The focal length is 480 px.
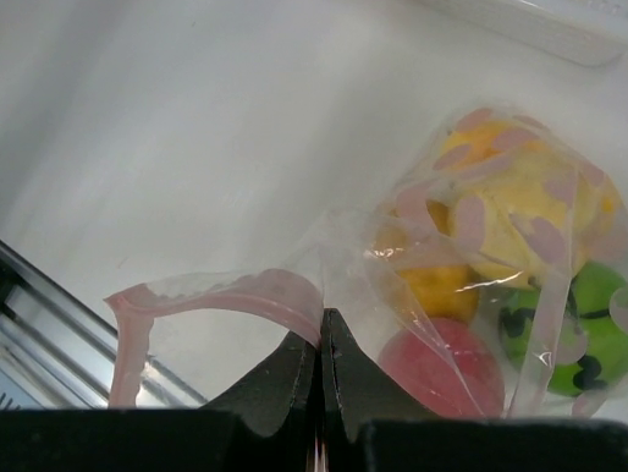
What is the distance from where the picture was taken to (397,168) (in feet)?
1.244

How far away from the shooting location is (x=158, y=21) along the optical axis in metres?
0.471

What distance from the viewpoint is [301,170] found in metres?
0.401

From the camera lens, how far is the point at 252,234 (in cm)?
40.3

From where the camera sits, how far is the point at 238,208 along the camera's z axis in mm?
411

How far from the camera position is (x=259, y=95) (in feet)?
1.395

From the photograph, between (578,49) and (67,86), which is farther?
(67,86)

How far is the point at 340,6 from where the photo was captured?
0.419 metres

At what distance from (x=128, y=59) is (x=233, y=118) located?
0.443 ft

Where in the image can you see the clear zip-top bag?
(345, 242)

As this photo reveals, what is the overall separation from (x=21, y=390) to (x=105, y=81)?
0.300 m

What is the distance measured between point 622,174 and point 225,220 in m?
0.308

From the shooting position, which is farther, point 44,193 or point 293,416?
point 44,193

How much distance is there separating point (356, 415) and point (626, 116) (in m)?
0.365

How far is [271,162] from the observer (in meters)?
0.410

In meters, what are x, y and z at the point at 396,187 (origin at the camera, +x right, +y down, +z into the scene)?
(0.064, -0.037, 0.371)

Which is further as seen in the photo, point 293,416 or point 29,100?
point 29,100

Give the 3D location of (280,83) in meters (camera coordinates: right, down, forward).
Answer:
(-0.029, -0.132, 0.421)
